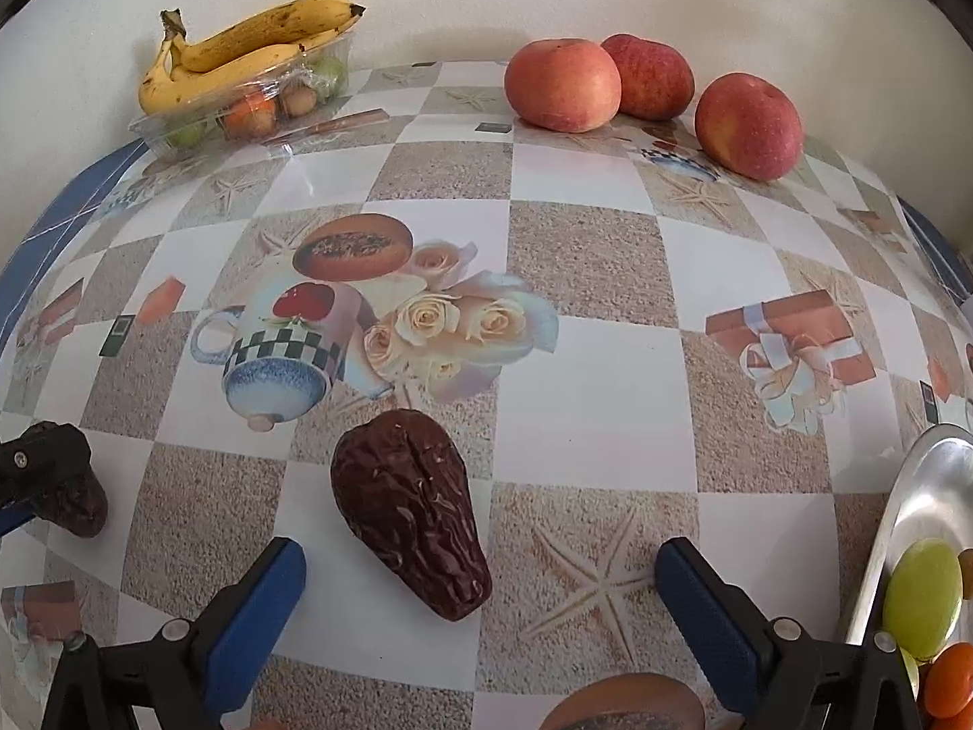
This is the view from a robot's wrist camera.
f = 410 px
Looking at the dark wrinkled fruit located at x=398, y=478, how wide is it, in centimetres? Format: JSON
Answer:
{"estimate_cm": 2.7}
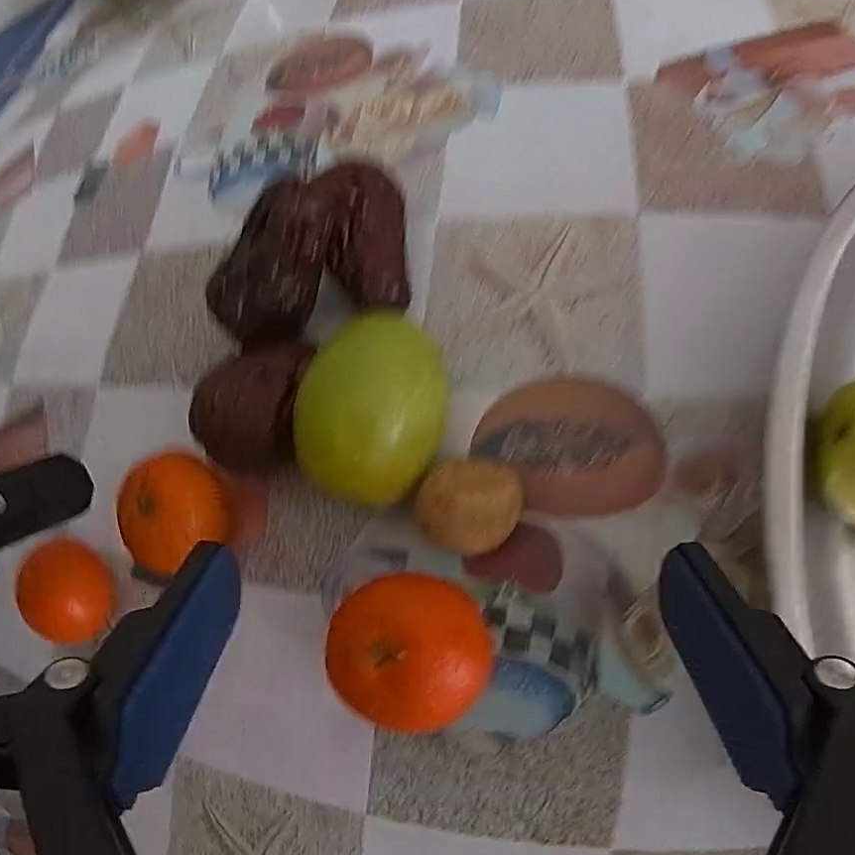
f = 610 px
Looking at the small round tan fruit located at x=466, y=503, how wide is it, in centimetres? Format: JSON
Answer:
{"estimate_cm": 2.4}
